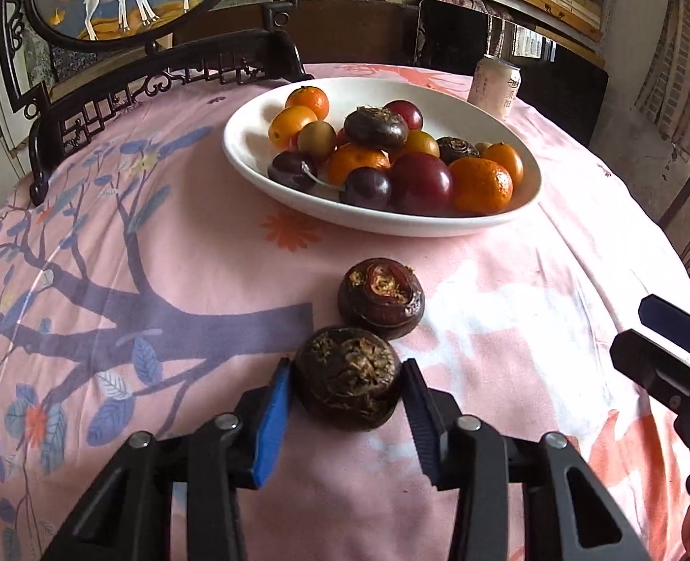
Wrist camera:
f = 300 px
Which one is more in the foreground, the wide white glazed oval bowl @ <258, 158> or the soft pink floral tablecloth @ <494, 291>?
The soft pink floral tablecloth
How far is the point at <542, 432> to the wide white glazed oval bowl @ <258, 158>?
About 24.6 cm
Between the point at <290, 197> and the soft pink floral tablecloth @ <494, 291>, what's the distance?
About 12.3 cm
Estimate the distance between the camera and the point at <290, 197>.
About 14.6 cm
